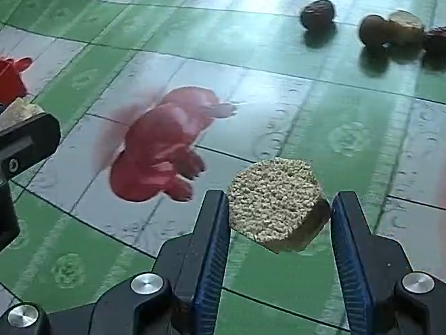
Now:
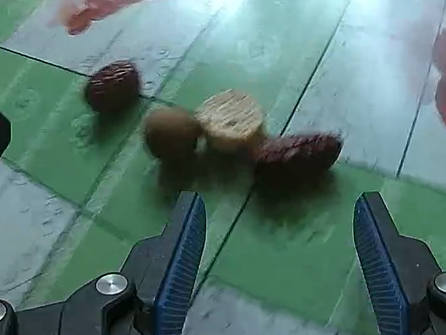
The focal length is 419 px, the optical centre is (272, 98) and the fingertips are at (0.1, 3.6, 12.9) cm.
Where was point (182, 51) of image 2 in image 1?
[351, 2]
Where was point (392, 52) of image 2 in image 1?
out of view
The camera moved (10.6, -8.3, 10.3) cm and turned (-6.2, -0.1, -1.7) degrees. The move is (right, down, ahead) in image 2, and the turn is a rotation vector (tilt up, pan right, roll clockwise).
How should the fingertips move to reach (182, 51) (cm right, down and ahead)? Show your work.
Same point in image 1: (351, 2)
Lens distortion: small
Without the rotation = (351, 2) rotated by (6.2, 0.1, 1.7) degrees = (358, -45)
Shift in x = 358 − 182 = 176 px
Pixels from centre = 358 − 272 = 86 px
Depth = (focal length × move right − pixels from centre × move ahead) / shift = (419 × 10.6 − 86 × 10.3) / 176 = (4441.4 − 885.8) / 176 = 3555.6 / 176 = 20.2 cm
Right of the camera ≈ -4.5 cm
Down from the camera ≈ -2.3 cm
Offset = (right, down, depth) − fingertips = (-4.5, -2.3, 20.2) − (0.1, 3.6, 12.9) = (-4.6, -5.9, 7.3) cm
Between the fingers? no
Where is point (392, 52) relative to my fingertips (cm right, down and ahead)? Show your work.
Same point in image 1: out of view, so can't triangulate
Estimated depth ≈ 18.2 cm
Right of the camera ≈ 5.4 cm
Down from the camera ≈ -2.1 cm
Offset = (right, down, depth) − fingertips = (5.4, -2.1, 18.2) − (0.1, 3.6, 12.9) = (5.3, -5.7, 5.3) cm
Between the fingers? no
